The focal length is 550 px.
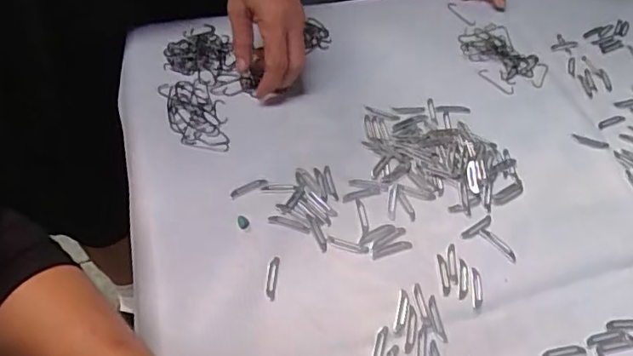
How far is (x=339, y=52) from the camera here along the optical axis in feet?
1.91

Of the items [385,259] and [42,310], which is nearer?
[42,310]

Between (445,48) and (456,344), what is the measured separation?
0.32m

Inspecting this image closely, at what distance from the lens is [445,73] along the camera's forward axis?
1.818 ft

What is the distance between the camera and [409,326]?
39.0cm

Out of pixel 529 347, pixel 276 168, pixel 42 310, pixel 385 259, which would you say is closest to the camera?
pixel 42 310

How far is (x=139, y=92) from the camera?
1.767ft

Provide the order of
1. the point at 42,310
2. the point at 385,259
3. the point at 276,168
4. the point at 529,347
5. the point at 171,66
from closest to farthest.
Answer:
the point at 42,310
the point at 529,347
the point at 385,259
the point at 276,168
the point at 171,66

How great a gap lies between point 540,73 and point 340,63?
204 millimetres

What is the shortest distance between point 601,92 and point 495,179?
16.4 cm

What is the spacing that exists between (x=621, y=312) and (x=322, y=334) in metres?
0.22

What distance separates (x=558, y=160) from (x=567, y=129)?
0.04 metres

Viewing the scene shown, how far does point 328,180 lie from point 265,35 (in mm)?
144

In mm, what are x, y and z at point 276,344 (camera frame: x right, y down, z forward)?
(-28, 117, 385)

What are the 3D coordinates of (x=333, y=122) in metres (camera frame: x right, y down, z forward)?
(0.016, -0.052, 0.513)

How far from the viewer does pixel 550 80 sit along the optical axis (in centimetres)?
55.2

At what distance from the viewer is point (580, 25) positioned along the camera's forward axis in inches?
23.16

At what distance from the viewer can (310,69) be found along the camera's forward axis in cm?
55.6

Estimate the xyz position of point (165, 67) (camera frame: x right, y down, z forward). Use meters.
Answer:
(-0.152, -0.111, 0.552)

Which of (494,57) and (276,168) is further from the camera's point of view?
(494,57)

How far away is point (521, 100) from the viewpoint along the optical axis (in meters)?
0.54

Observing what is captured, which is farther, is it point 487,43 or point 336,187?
point 487,43

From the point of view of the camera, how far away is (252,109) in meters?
0.52
